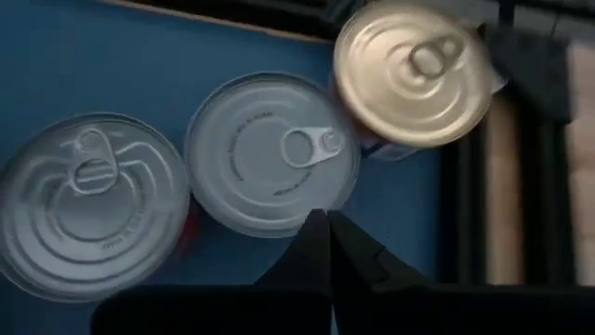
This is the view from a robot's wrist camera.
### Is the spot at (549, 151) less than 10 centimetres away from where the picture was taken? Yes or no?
No

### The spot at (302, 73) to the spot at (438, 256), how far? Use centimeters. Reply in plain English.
The 3D distance between the spot at (302, 73) and the spot at (438, 256) comes to 14.0 centimetres.

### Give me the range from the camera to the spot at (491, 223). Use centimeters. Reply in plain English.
Seen from the camera, the spot at (491, 223) lies at a depth of 18.4 centimetres.

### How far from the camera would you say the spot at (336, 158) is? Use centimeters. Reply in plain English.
The depth at the spot at (336, 158) is 15.6 centimetres.

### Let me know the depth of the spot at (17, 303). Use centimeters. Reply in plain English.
From the lens, the spot at (17, 303) is about 15.0 centimetres away.

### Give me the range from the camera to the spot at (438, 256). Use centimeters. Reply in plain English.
The spot at (438, 256) has a depth from the camera of 17.9 centimetres.

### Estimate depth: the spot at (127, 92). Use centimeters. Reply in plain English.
The distance between the camera and the spot at (127, 92) comes out to 18.1 centimetres.

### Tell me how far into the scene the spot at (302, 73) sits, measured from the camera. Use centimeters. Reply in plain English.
The camera sees the spot at (302, 73) at a depth of 19.7 centimetres.

